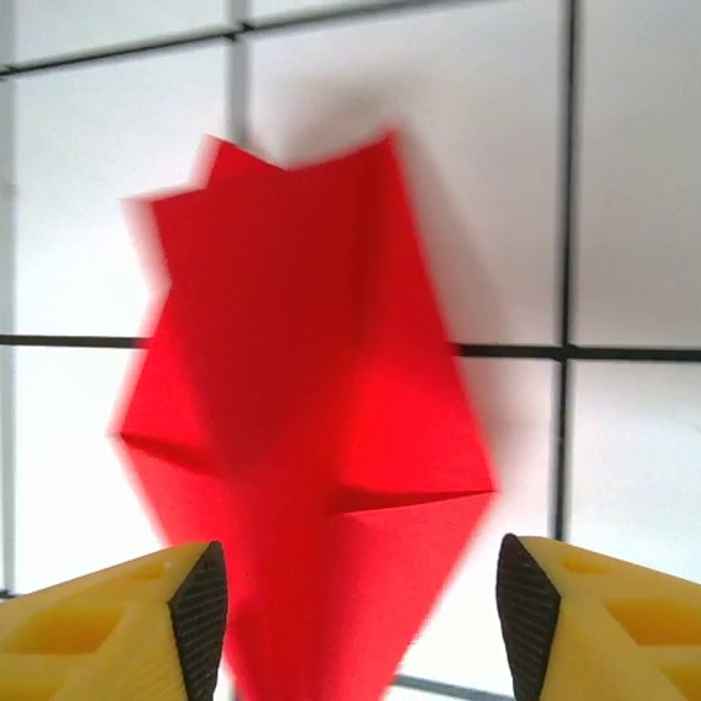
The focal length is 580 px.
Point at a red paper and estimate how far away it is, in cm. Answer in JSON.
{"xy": [298, 430], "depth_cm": 15.6}
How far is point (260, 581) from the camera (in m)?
0.157
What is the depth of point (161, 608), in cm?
6.9
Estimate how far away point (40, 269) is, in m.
0.212
